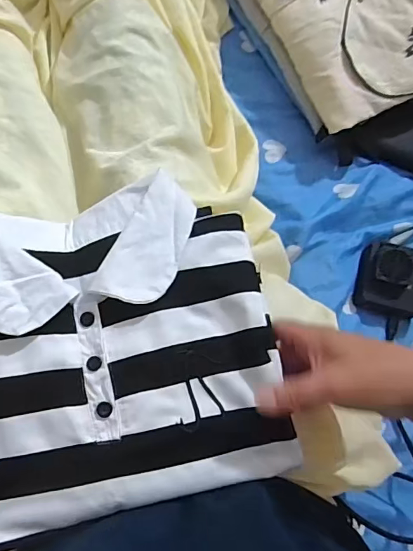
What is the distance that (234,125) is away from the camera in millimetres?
548

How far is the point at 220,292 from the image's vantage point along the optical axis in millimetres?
376

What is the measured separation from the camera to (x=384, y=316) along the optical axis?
22.59 inches

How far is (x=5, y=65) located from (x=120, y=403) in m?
0.377

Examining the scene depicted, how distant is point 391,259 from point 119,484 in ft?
1.305

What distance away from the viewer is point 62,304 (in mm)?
345

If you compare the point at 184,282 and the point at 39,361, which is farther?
the point at 184,282

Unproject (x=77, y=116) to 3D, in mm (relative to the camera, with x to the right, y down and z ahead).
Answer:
(-144, -170, 490)

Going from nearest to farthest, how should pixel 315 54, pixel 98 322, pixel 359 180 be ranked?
1. pixel 98 322
2. pixel 315 54
3. pixel 359 180

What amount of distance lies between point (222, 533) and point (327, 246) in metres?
0.367

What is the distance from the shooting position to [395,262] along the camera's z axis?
0.554 metres

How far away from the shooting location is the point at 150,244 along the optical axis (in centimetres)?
37.4

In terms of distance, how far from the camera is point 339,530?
0.360m

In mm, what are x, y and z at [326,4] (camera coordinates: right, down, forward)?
(125, -293, 546)

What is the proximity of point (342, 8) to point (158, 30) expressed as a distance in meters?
0.205

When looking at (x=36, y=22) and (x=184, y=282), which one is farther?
(x=36, y=22)

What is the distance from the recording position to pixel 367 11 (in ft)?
1.847

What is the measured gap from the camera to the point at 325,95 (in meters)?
0.548

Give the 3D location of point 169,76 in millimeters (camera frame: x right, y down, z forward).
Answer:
(-44, -208, 499)

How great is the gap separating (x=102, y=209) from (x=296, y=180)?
0.907ft

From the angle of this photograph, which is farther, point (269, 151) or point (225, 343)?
point (269, 151)

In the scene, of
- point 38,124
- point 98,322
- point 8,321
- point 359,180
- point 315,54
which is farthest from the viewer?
point 359,180

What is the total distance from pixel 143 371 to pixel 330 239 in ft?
1.019
